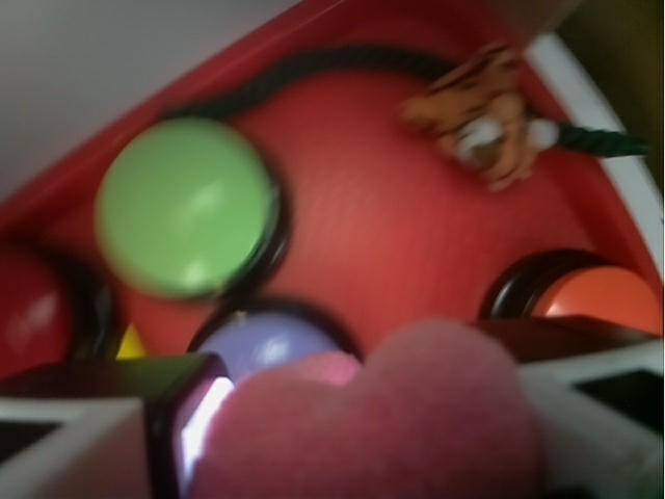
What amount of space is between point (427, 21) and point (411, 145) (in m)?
0.068

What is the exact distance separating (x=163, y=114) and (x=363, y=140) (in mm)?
97

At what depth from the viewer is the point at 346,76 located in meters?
0.171

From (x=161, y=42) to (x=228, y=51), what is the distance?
31 millimetres

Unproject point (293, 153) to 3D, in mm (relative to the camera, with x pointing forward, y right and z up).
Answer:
(170, -11, 50)

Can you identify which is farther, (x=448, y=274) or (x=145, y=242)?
(x=448, y=274)

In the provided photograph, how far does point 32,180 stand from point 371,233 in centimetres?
17.6

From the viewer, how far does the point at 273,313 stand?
14.0cm

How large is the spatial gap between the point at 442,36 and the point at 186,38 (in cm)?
12.7

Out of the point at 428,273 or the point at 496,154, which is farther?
the point at 428,273

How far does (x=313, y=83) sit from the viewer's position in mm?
171

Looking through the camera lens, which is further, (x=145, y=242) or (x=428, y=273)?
(x=428, y=273)

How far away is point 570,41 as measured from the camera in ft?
0.568

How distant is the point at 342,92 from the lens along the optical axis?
6.71 inches

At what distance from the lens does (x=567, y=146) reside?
5.80 inches

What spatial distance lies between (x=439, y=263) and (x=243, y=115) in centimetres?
12.2

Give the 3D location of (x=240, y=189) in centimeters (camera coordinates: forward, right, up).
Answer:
(13.7, -3.0, 2.6)

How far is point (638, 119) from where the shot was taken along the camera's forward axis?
17.0 centimetres

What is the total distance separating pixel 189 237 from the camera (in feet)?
0.450

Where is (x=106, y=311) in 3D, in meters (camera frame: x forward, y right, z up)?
(0.159, -0.100, -0.027)

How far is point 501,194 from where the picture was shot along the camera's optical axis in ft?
0.553
